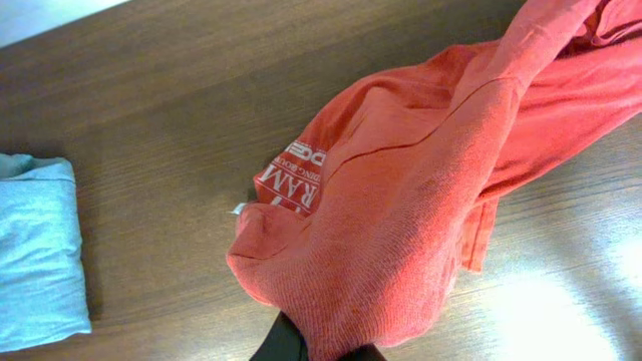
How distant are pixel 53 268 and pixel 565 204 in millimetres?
607

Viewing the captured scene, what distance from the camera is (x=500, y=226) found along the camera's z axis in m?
0.382

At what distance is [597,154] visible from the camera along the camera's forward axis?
0.374 metres

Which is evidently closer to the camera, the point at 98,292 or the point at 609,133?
the point at 609,133

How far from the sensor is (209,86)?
1.373 feet

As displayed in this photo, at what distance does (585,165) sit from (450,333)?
0.252 m

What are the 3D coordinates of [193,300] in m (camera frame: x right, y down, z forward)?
(-0.165, 0.152, 0.414)

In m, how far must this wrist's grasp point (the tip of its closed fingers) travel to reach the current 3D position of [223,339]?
0.377

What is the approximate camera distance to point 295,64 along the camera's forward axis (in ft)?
1.342

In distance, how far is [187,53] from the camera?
422 mm

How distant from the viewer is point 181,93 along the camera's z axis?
42.2cm

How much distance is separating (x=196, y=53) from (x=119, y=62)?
0.350 feet

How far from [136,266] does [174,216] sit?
8.3 centimetres

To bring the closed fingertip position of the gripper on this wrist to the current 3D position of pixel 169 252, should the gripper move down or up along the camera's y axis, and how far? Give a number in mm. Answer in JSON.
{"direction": "down", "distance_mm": 58}

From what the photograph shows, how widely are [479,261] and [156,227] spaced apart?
0.401 metres

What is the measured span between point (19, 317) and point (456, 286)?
1.658ft

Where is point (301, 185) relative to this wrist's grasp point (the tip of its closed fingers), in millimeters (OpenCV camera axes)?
(-23, -30, 286)

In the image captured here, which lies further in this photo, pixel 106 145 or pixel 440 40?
pixel 106 145

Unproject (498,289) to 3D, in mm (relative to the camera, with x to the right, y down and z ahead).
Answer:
(208, 127, 382)

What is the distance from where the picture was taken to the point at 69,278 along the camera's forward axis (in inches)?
15.51

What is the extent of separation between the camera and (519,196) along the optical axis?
0.381 meters

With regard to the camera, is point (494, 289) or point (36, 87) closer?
point (494, 289)

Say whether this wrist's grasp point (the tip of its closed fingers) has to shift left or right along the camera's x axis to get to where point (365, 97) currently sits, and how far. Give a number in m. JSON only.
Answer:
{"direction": "right", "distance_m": 0.051}

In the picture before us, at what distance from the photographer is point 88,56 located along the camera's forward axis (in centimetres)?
43.5

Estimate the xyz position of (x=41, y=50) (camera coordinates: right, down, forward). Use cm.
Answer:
(-38.4, -17.9, 44.1)
